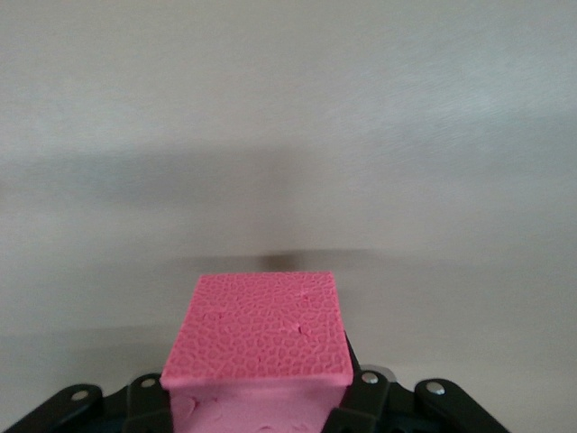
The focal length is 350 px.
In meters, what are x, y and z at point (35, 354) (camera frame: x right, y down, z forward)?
(-0.159, 0.085, 0.215)

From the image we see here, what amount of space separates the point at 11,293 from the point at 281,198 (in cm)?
17.3

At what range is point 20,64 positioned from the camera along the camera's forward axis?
18.0cm

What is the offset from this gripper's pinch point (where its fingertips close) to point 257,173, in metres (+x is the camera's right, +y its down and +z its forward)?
(-0.007, -0.084, 0.025)

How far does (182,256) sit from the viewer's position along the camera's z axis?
0.20 metres

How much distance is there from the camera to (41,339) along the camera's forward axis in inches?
8.36

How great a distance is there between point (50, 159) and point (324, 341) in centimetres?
17.7

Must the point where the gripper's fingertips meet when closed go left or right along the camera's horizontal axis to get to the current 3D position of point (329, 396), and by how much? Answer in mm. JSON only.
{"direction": "right", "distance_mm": 23}

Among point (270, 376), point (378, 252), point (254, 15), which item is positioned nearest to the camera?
point (270, 376)

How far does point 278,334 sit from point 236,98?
12.1 cm

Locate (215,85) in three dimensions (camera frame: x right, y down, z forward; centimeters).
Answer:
(-3.9, -6.8, 17.9)

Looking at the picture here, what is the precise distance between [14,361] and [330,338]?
0.710ft

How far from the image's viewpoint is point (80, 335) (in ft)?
0.69

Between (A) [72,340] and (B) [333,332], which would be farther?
(A) [72,340]

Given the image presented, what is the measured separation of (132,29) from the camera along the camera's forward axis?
0.573 feet

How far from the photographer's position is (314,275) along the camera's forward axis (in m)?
0.15

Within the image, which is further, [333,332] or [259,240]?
[259,240]

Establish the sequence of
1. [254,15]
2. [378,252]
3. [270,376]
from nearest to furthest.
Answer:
[270,376] < [254,15] < [378,252]

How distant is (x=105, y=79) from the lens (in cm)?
18.0

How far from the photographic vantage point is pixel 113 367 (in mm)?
214

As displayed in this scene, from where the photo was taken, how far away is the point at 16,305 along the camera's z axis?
208 millimetres

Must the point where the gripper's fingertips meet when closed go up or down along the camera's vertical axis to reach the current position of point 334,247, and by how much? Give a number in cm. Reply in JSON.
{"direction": "up", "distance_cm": 4.3}

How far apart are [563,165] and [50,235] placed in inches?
11.27

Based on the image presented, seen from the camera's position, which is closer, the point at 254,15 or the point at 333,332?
the point at 333,332

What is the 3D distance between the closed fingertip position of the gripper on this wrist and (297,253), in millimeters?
54

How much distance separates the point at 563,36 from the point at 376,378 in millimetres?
187

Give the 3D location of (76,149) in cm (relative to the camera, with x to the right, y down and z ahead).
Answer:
(-11.7, -3.7, 18.8)
